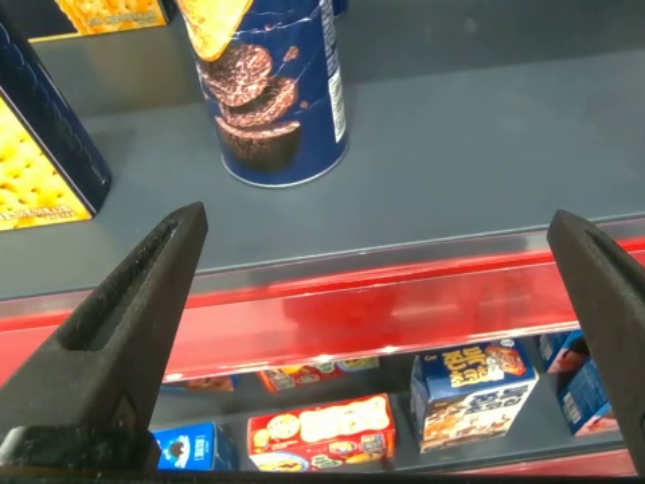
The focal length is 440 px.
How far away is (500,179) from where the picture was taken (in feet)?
0.667

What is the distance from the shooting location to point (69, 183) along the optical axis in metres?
0.203

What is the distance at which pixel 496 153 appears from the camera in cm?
21.5

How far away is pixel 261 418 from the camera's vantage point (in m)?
0.464

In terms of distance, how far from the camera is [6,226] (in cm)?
21.6

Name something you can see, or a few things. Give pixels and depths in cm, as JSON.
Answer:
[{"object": "blue can", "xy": [269, 94], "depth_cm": 18.0}]

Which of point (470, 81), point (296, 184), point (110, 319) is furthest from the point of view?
point (470, 81)

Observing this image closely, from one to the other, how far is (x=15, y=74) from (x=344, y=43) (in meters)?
0.198

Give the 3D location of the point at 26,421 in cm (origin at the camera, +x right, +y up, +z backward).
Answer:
(-4.5, -2.7, -6.8)

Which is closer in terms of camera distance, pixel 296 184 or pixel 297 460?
pixel 296 184

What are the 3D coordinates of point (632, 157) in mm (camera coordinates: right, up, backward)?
(148, 40, -203)

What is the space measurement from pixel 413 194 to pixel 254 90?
83 mm

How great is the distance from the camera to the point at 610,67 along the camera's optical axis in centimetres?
25.2

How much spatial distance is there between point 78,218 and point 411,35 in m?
0.234

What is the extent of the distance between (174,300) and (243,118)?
106 millimetres

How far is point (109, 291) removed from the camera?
0.303 feet

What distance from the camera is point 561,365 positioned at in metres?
0.519

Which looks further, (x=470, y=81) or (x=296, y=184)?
(x=470, y=81)
